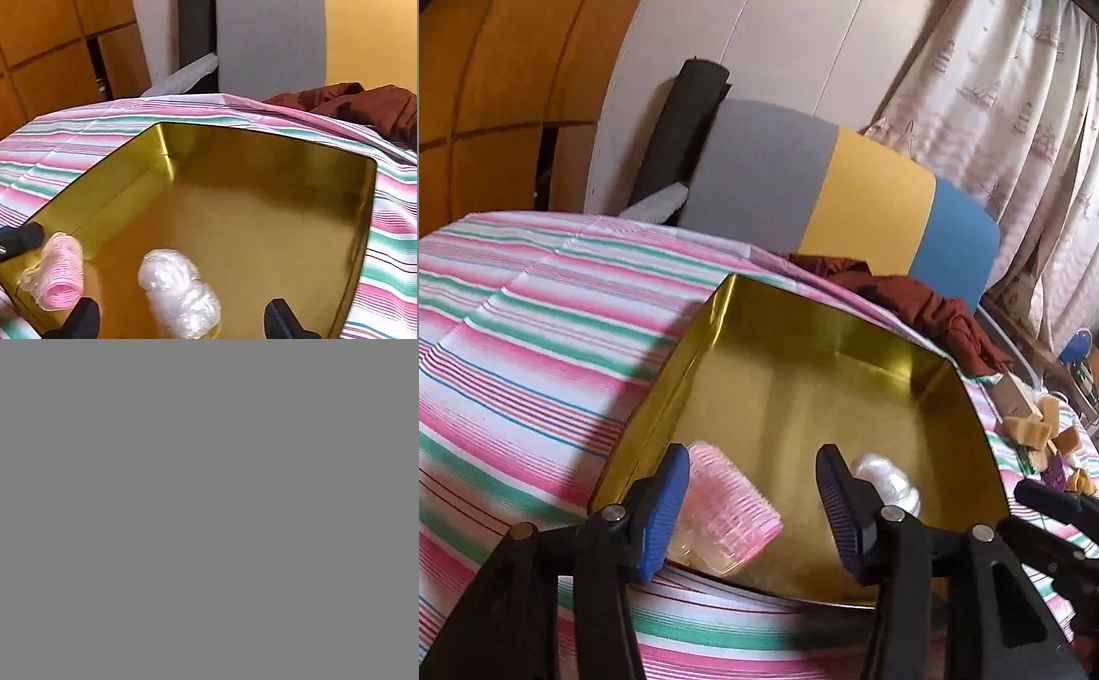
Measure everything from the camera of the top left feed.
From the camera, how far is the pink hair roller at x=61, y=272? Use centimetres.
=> 19.8 cm
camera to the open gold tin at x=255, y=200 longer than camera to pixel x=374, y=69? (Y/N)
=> N
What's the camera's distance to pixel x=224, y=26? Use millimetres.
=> 944 mm
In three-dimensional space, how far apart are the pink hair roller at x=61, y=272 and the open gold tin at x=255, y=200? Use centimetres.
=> 19.7 cm
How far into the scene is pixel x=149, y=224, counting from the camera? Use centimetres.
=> 28.9 cm
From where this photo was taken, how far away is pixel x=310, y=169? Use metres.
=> 0.299 m
